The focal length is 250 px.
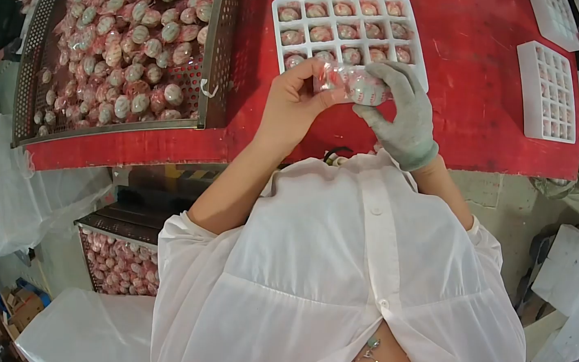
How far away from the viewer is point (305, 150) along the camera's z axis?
22.31 inches

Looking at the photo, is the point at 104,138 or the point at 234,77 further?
the point at 104,138

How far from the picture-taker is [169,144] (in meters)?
0.610

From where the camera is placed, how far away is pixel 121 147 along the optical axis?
61.9 centimetres

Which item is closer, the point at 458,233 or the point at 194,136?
the point at 458,233

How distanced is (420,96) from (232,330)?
0.293 m

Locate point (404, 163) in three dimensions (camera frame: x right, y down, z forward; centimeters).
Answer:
(14.0, -2.3, 28.4)

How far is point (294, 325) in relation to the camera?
168 mm

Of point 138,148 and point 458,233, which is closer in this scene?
point 458,233

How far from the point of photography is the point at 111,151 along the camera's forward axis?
0.635 m

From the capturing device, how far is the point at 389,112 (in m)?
0.279

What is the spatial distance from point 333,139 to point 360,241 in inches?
15.71

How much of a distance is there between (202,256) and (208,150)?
389mm

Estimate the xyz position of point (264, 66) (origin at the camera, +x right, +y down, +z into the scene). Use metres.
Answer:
(-0.066, -0.277, 0.566)

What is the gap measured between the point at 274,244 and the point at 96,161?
800 millimetres

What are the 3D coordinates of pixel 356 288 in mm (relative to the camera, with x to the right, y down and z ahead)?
(51, 85, 181)

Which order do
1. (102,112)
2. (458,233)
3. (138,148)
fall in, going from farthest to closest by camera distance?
(138,148), (102,112), (458,233)

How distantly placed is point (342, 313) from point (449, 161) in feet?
1.853

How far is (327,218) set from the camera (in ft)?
0.701

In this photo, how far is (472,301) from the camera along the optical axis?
16.6 centimetres

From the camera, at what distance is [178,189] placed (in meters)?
1.387

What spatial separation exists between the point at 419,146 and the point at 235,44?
50.3cm

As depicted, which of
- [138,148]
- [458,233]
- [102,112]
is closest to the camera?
[458,233]
